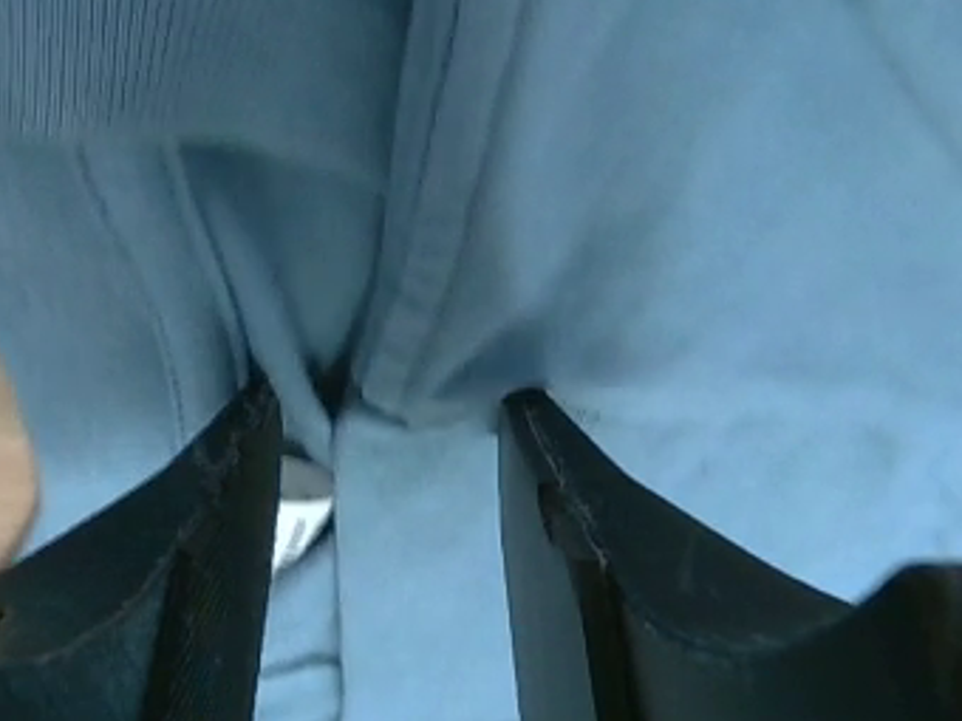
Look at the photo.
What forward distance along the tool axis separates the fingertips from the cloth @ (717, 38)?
About 0.015 meters along the axis.
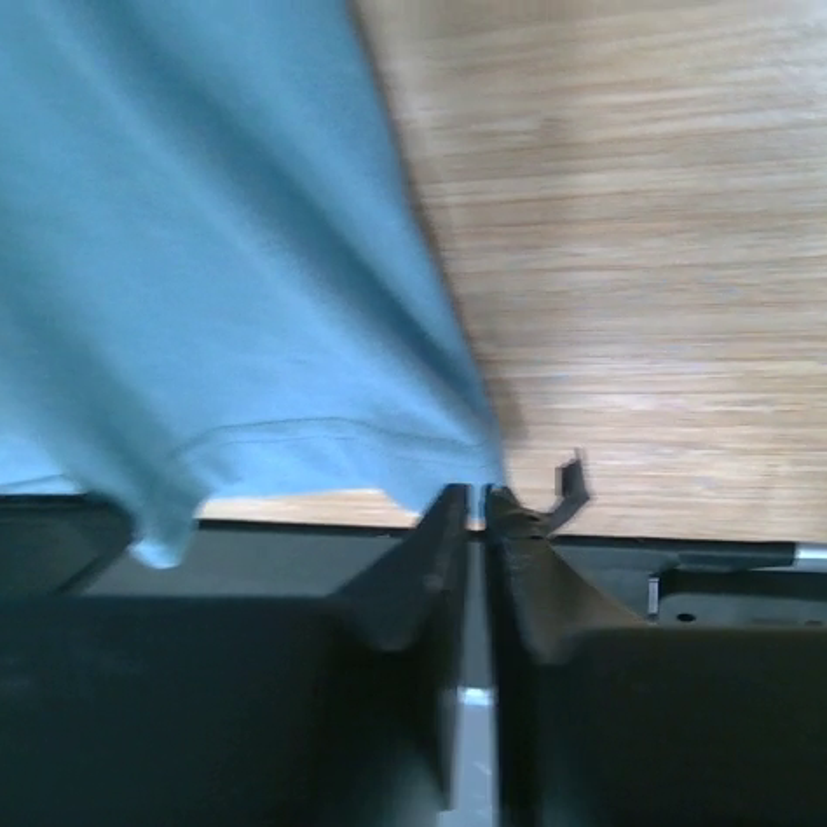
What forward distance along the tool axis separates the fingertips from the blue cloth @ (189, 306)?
About 0.053 meters along the axis.
